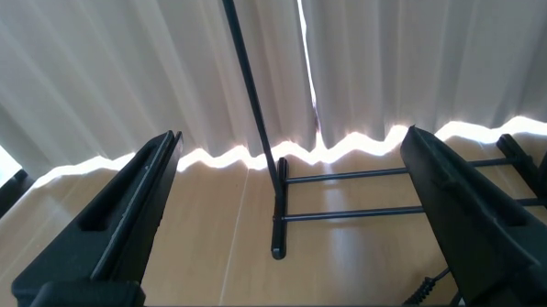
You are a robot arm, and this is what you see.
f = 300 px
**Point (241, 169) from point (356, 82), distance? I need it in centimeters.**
54.2 cm.

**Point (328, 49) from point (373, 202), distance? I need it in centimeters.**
50.3 cm.

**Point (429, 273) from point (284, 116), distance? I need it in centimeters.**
69.0 cm.

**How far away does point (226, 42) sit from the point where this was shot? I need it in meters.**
0.940 m.

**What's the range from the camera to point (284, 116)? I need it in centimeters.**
116.8 cm.

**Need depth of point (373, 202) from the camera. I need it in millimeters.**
969 mm.

